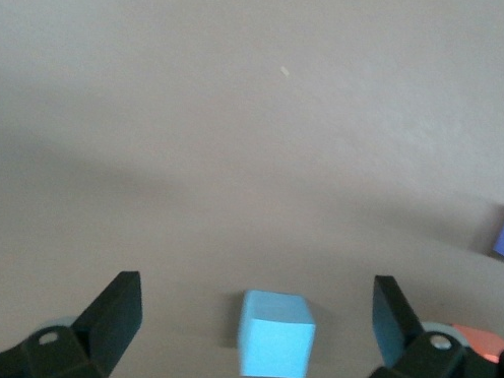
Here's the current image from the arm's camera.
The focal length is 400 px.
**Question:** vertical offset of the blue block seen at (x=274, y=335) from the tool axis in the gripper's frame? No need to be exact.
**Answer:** For the arm to point straight at the blue block seen at (x=274, y=335), its up/down shift in the end effector's frame is 13 cm down.

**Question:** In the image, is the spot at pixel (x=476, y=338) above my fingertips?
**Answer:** No.

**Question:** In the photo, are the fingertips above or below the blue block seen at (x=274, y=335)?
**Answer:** In the photo, the fingertips are above the blue block seen at (x=274, y=335).

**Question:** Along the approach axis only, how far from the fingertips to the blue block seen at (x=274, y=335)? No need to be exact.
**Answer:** The axial distance from the jaws to the blue block seen at (x=274, y=335) is 19 cm.

